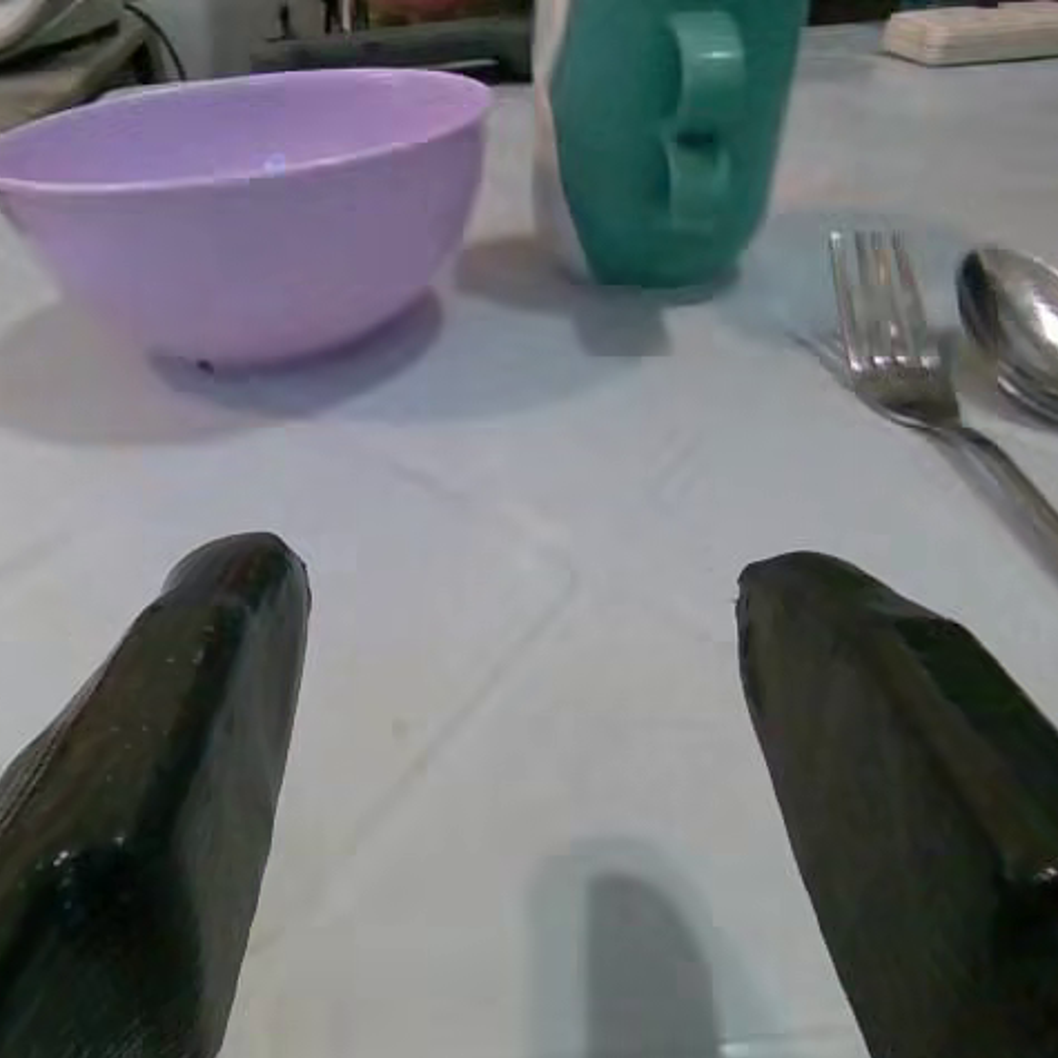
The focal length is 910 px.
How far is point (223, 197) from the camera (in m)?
0.203
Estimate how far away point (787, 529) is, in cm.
19.5
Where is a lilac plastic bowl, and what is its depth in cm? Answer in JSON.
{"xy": [241, 221], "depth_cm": 20.9}
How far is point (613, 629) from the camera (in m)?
0.173
